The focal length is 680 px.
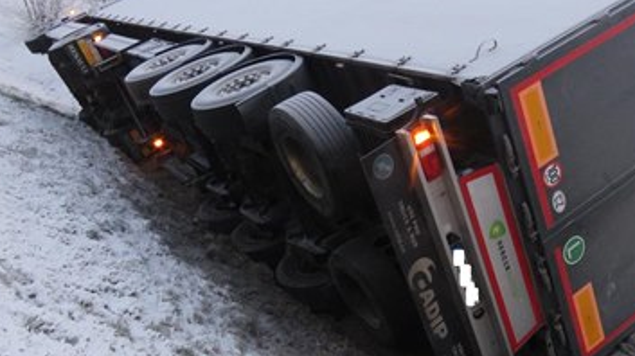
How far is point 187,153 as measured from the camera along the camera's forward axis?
6.60 metres

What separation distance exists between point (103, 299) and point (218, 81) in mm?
1549

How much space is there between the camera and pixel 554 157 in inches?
122

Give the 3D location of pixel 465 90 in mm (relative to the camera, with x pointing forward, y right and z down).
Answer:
(2972, 658, -388)

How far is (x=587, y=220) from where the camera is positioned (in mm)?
3249

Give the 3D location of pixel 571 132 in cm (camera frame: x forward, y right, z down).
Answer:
(313, 121, -22)

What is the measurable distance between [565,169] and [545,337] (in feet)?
2.81

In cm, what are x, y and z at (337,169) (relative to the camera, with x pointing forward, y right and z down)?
(358, 11, -4)

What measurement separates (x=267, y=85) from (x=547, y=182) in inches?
73.4

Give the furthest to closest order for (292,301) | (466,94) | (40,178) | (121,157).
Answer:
(121,157)
(40,178)
(292,301)
(466,94)

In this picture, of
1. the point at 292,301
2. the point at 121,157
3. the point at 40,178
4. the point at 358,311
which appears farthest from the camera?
the point at 121,157

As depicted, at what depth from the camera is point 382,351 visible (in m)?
4.33

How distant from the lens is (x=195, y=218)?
6234mm

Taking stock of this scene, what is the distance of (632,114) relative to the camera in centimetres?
330

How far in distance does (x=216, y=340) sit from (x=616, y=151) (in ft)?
8.29

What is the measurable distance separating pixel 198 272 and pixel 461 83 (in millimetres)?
2998

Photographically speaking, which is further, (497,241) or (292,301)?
(292,301)

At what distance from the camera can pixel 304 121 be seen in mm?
3620

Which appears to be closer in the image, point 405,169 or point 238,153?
point 405,169

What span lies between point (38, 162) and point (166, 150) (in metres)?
1.18

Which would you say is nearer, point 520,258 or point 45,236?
point 520,258

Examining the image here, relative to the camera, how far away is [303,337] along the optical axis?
4586mm

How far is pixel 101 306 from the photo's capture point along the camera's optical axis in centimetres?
437
